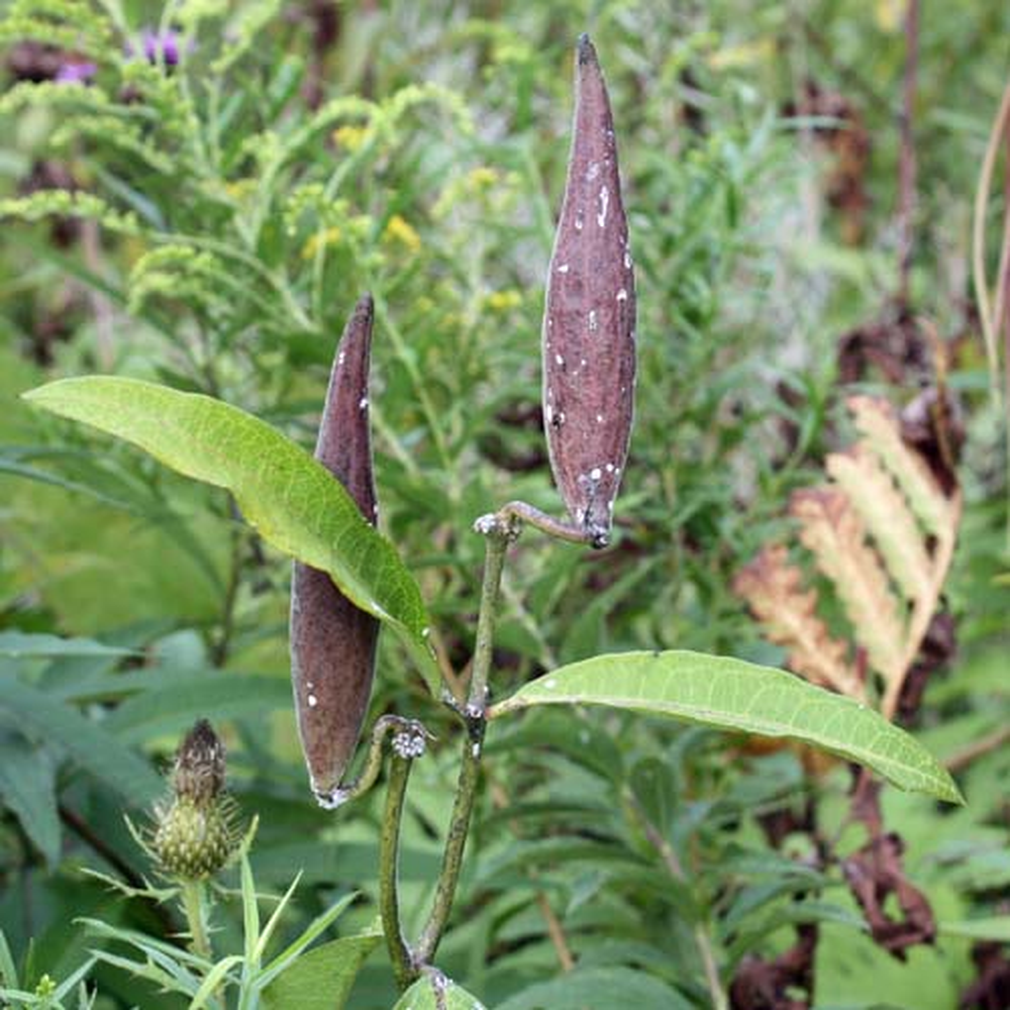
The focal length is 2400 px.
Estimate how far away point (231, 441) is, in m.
0.481
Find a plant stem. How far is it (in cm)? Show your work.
Pixel: (471, 742)
Opposite edges: (423, 964), (503, 520)
Apparent span = √((503 - 423)² + (964 - 520)²) = 451 px
True span ≈ 9.4 cm
Depth = focal length · true span / apparent span = 2400 · 9.4 / 451 = 50.0 cm
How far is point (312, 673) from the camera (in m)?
0.507
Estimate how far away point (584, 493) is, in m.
0.501
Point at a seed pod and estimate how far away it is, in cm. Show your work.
Pixel: (588, 318)
Opposite edges: (588, 39), (588, 536)
Apparent span = 536 - 39 = 497 px
True span ≈ 10.4 cm
Depth = focal length · true span / apparent span = 2400 · 10.4 / 497 = 50.2 cm
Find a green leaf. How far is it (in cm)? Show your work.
Pixel: (742, 710)
Opposite edges: (532, 681), (956, 786)
Apparent span = √((956 - 532)² + (786 - 681)²) = 437 px
True span ≈ 9.0 cm
Depth = focal length · true span / apparent span = 2400 · 9.0 / 437 = 49.4 cm
